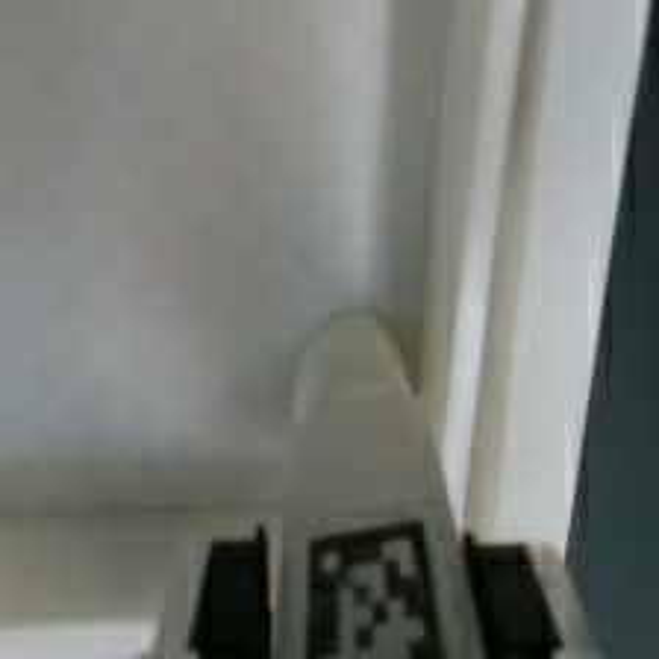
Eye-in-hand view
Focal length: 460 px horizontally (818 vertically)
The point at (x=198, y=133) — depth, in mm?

Looks like 112 mm.

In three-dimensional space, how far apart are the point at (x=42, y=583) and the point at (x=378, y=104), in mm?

approx 111 mm

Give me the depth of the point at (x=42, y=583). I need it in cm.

It's about 12.1 cm away.

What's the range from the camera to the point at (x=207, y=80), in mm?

110 mm.

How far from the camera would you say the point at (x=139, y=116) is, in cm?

About 11.0 cm from the camera.

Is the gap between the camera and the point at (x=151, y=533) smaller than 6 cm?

No

